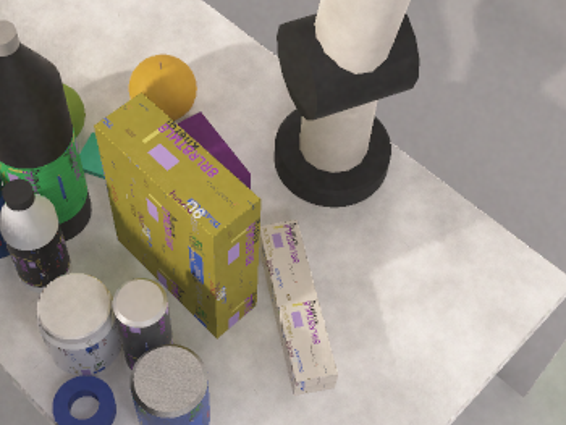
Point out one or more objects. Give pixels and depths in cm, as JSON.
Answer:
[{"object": "can", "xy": [170, 396], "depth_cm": 90.3}, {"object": "box", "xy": [296, 309], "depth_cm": 103.2}, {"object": "bottle", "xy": [29, 125], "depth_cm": 91.5}]

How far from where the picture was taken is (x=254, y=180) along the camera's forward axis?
1.16m

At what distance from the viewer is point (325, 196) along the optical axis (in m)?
1.12

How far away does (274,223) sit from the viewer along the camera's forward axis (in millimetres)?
1086

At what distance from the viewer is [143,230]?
101.1cm

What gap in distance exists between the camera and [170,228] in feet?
3.08

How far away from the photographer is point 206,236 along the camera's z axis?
87.5cm

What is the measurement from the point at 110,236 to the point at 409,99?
55.5 cm

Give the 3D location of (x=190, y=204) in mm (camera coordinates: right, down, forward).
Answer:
(-85, -7, 879)

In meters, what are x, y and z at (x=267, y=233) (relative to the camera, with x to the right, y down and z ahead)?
(-0.017, 0.023, 1.079)

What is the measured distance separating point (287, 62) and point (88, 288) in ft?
1.03

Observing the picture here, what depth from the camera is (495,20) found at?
1221mm

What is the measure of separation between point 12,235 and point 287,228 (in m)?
0.30

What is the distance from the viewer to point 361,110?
103.9 cm
